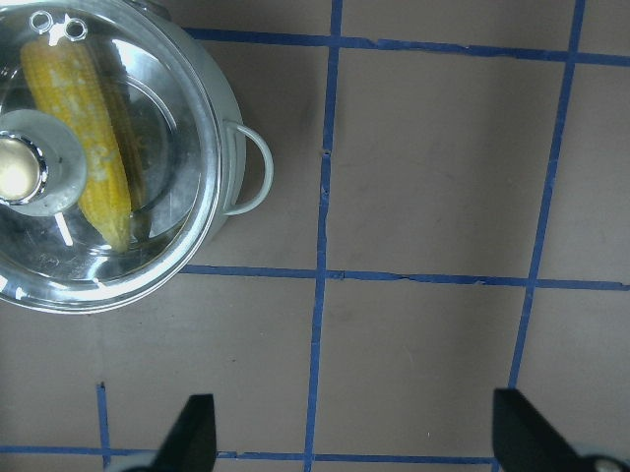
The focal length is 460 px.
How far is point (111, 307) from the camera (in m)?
0.363
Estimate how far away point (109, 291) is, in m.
0.364
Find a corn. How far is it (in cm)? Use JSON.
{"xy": [84, 128], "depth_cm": 36.4}
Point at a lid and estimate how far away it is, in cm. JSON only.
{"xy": [157, 207], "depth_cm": 41.9}
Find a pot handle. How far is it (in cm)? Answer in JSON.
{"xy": [254, 169], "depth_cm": 46.7}
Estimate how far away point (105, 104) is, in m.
0.382
